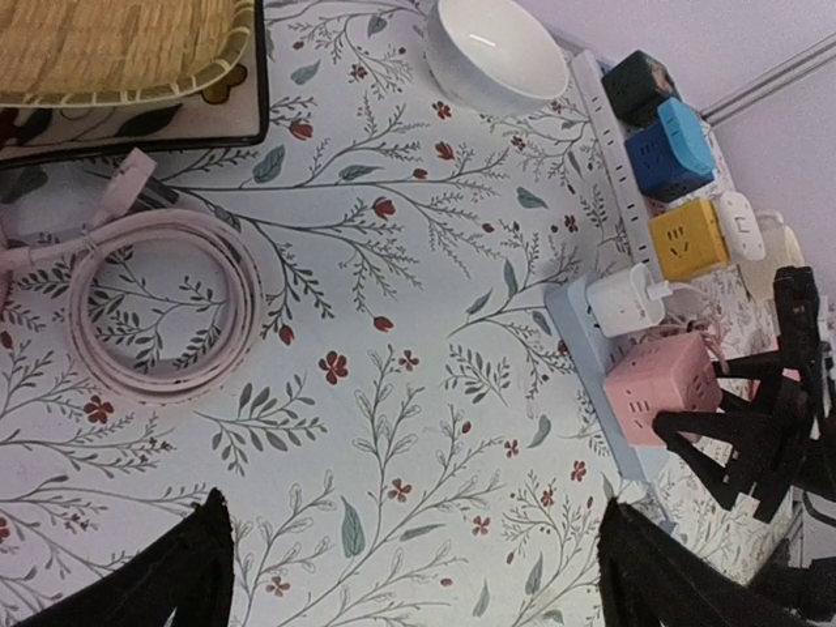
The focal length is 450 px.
> On a round trip from its current spot to the cube @ (666,375) and back, does the gripper's return leg head left in the camera view?
[a] no
[b] yes
b
> Measuring x from the photo's centre, increasing to the right, is the cube @ (666,375)'s horizontal error positive or negative?
[a] negative
[b] positive
b
> From which side should air be blown at the white plug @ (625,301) to move it toward the photo's middle, left or right?
[a] left
[b] right
b
> In the picture, is moving to the white plug from the centre a move towards or away from the right edge?
[a] towards
[b] away from
a
